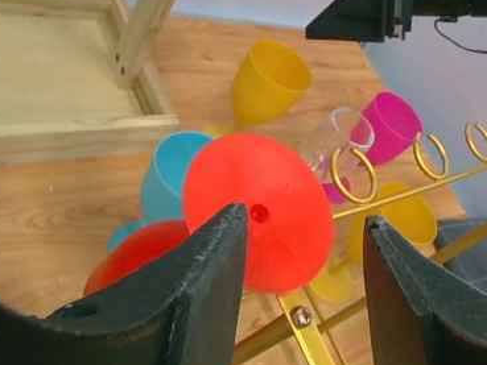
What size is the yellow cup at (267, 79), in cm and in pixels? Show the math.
Actual size ≈ 10.8 cm
Edges: (233, 114), (295, 52)
Size in the image = √((295 - 233)² + (114 - 52)²) = 88 px
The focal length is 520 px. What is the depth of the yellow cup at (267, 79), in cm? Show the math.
Depth = focal length × actual size / size in the image = 520 × 10.8 / 88 = 63.8 cm
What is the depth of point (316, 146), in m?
0.609
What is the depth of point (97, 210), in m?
0.559
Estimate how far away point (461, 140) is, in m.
1.000
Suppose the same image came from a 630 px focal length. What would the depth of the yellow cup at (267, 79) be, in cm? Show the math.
Depth = focal length × actual size / size in the image = 630 × 10.8 / 88 = 77.3 cm
